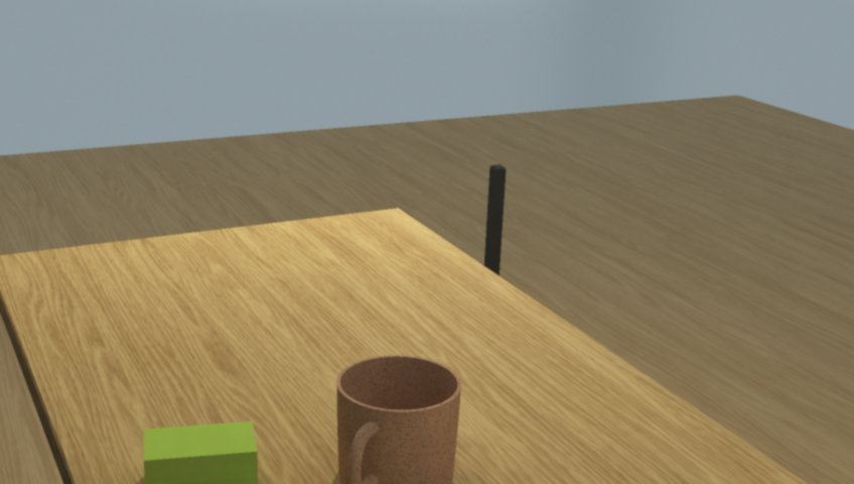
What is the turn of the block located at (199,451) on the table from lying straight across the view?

13°

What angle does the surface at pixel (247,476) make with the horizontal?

90°

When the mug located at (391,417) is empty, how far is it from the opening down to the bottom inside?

7.7 cm

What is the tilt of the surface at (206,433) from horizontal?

0°

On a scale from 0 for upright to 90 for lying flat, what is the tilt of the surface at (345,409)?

1°

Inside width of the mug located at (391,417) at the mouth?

8.9 cm

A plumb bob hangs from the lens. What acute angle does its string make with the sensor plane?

20°

